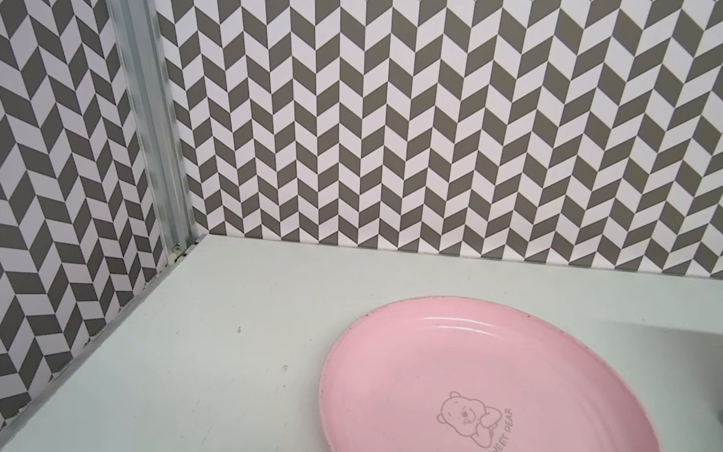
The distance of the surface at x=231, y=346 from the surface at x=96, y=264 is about 7.5 in.
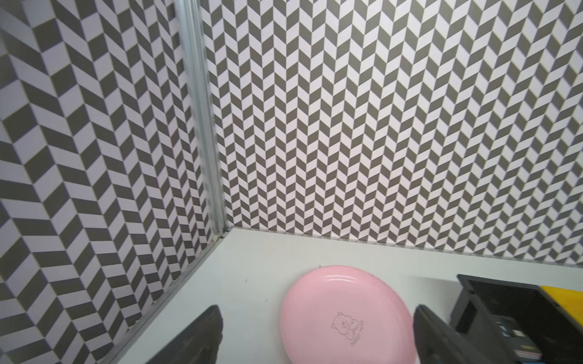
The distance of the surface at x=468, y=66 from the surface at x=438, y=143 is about 5.6 in.
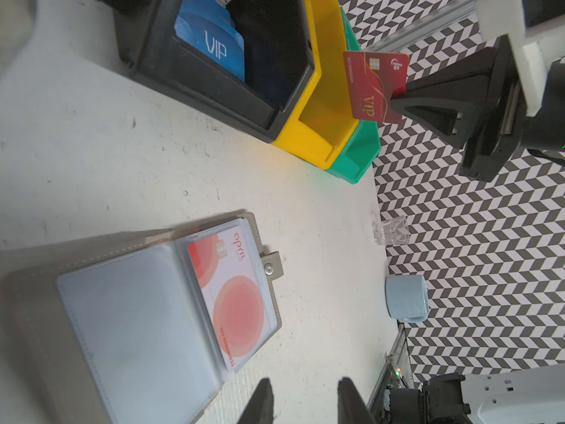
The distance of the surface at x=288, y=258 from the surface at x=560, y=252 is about 28.0 in.
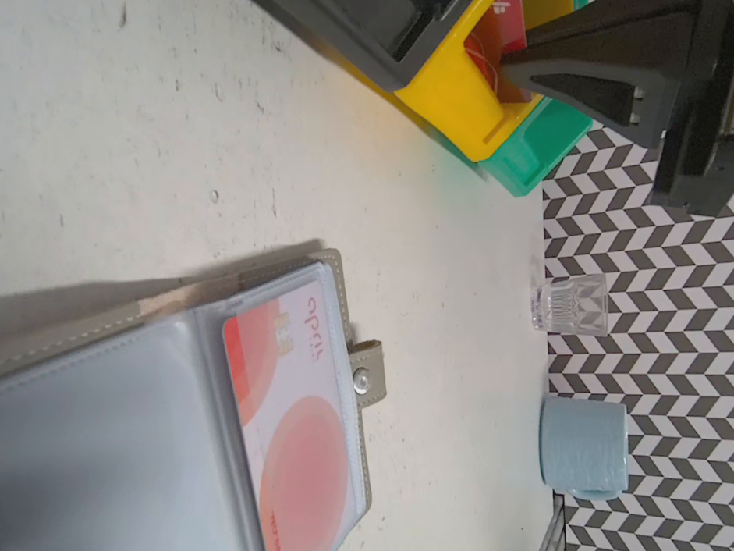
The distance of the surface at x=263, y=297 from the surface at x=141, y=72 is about 2.5 in.
